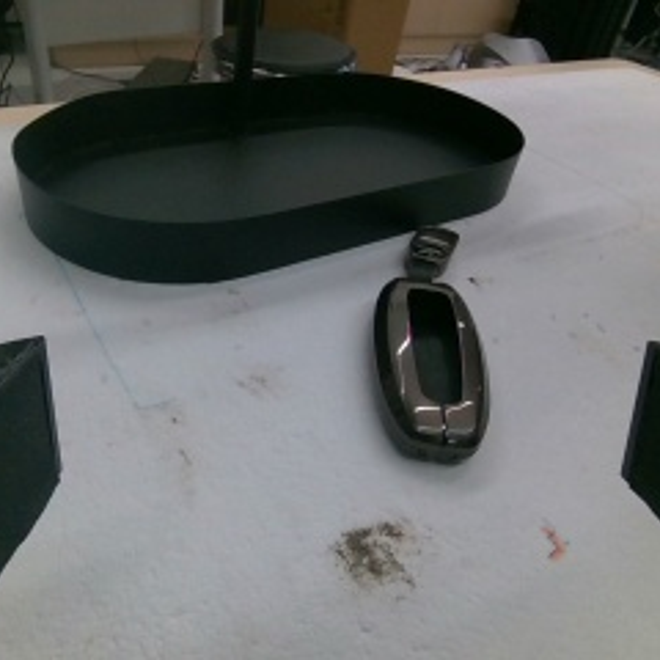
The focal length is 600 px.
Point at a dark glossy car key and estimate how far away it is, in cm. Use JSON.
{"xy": [427, 350], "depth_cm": 22.1}
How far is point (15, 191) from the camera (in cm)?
30.9
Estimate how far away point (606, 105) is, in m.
0.542
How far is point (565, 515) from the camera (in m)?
0.187
